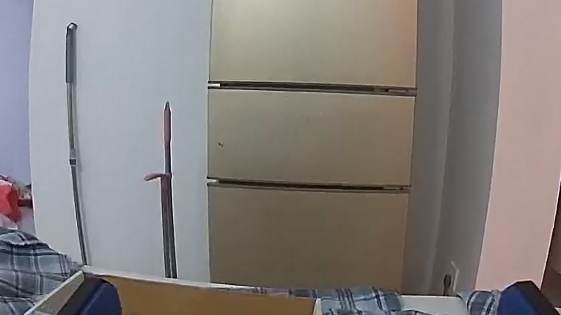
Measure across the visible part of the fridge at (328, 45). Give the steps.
True size ~ 51.2 cm
Edges: (211, 43), (415, 48)
Size in pixels = sqrt((415 - 211)**2 + (48 - 43)**2) = 204 px
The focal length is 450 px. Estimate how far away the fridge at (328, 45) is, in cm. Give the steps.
Depth = focal length * true size / size in pixels = 450 * 51.2 / 204 = 112.9 cm
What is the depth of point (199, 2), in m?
1.577
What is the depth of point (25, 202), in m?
2.887
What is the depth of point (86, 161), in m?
1.671
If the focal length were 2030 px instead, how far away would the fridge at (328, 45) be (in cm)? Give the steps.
Depth = focal length * true size / size in pixels = 2030 * 51.2 / 204 = 509.5 cm
